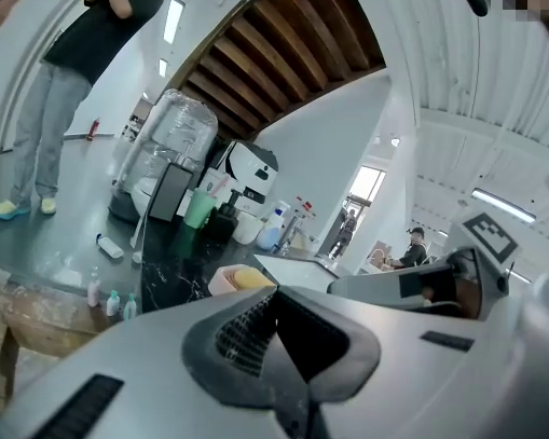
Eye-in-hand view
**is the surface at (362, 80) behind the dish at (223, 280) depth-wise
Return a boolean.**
true

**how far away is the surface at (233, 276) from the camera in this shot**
24.7 centimeters

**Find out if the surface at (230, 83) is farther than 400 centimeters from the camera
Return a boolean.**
false

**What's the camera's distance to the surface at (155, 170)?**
100.0 centimeters

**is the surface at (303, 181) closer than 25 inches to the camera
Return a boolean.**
false

